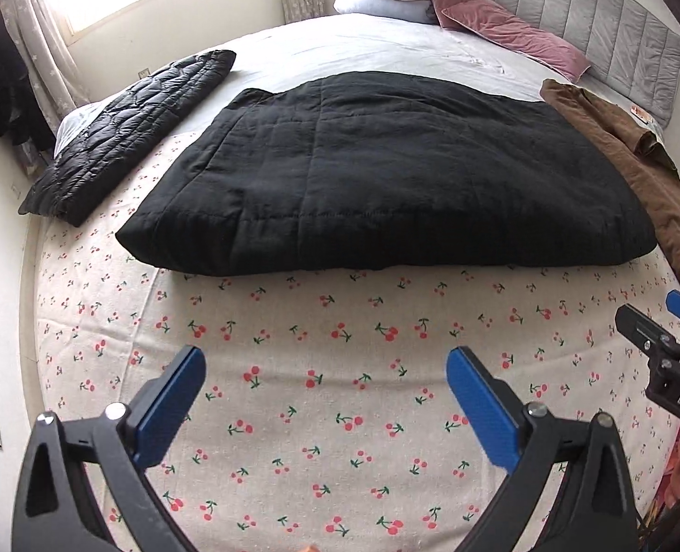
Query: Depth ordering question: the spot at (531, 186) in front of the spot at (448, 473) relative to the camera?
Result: No.
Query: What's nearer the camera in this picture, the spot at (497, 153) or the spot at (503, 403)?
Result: The spot at (503, 403).
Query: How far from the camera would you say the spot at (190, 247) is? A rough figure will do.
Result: About 21 cm.
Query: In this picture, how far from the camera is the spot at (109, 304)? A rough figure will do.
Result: About 22 cm.
